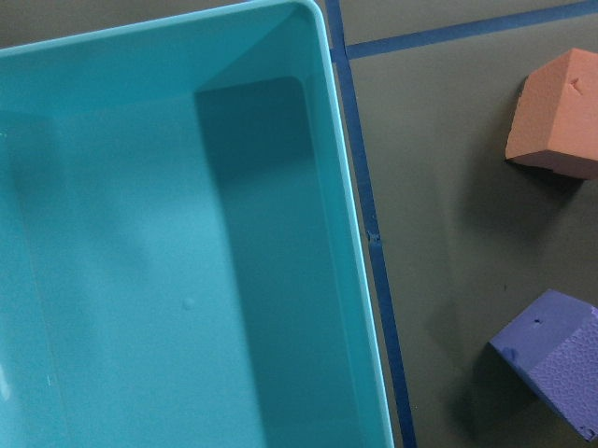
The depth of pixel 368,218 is 32 cm.
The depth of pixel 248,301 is 32 cm.
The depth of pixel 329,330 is 33 cm.
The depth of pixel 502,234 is 32 cm.
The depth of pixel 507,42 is 31 cm.
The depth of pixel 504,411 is 33 cm.
